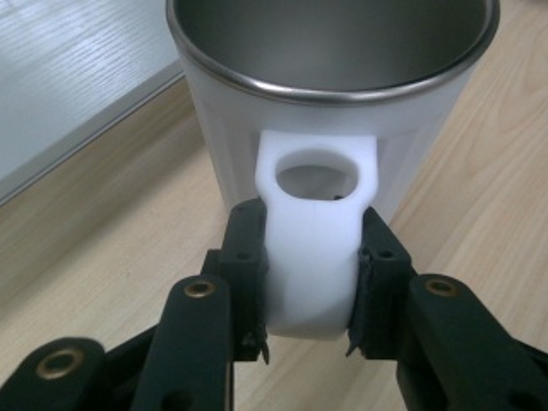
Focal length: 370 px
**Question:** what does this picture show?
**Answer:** a black two-fingered gripper is closed around the white handle of a white container with a metal lining.

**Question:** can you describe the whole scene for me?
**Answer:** a pair of black gripper fingers with brass-colored fittings is holding a white handle that has an oval hole in it. the handle belongs to a white container with a shiny metal rim and a grey metal inside, on a light wood-grain surface. a pale grey panel with a straight edge is in the top left corner.

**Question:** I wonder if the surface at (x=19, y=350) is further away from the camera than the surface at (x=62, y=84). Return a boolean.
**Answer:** False

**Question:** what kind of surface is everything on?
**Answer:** it's a light surface with a wood grain look.

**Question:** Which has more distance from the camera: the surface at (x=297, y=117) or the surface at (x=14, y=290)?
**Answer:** The surface at (x=14, y=290).

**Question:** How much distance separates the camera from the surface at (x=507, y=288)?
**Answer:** 170 millimetres.

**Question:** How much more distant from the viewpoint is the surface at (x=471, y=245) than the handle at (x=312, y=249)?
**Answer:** 100 millimetres.

